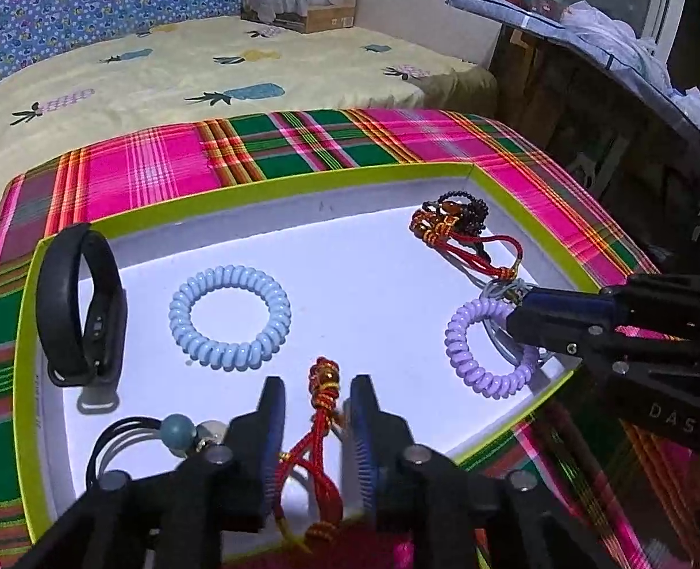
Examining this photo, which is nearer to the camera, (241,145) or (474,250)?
(474,250)

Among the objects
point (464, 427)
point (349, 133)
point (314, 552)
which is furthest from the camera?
point (349, 133)

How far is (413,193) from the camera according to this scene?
9.10 inches

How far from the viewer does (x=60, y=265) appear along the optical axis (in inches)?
3.52

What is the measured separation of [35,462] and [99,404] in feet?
0.136

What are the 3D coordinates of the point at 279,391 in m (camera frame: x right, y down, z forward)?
(-0.023, 0.035, 0.111)

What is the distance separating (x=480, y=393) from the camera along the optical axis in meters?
0.152

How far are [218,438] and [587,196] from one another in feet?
1.443

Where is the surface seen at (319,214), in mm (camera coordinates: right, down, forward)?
(-18, -41, 204)

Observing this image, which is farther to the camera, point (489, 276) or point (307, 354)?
point (489, 276)

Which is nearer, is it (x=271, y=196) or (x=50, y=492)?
(x=50, y=492)

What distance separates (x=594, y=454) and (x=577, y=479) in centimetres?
2.2

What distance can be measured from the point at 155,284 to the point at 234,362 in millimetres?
62

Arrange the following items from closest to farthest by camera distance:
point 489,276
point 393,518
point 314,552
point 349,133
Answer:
point 393,518
point 314,552
point 489,276
point 349,133

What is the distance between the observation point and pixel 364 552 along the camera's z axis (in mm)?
99

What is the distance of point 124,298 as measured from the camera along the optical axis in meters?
0.142

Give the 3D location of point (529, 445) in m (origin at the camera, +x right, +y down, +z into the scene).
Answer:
(0.087, 0.074, 0.140)

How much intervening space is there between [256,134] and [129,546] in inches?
11.48

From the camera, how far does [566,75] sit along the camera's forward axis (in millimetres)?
884

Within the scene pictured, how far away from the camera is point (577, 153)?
3.560ft

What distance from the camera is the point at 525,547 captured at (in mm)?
47

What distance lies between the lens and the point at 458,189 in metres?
0.248

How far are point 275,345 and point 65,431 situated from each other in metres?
0.100
